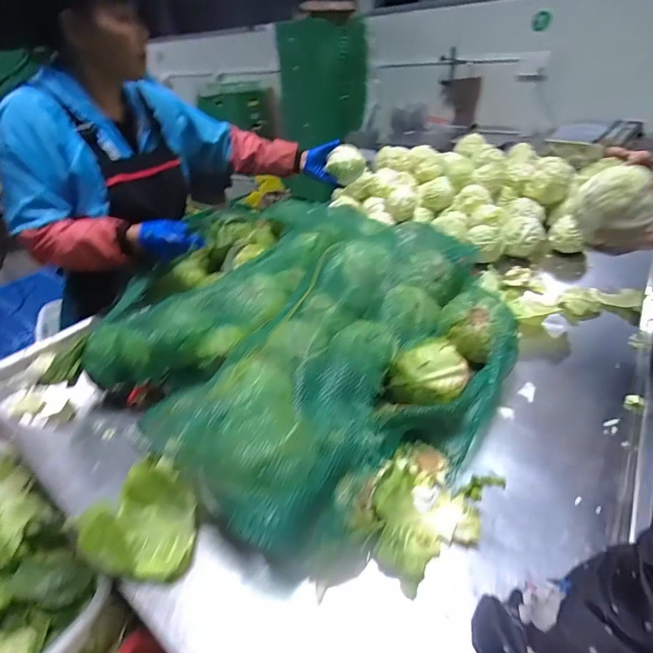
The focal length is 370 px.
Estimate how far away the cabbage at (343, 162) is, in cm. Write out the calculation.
Edges: (332, 176), (359, 150)
Real size ≈ 11.7 cm
Size in the image = √((359 - 332)² + (176 - 150)²) = 37 px
Distance = focal length × real size / size in the image = 370 × 11.7 / 37 = 117.0 cm
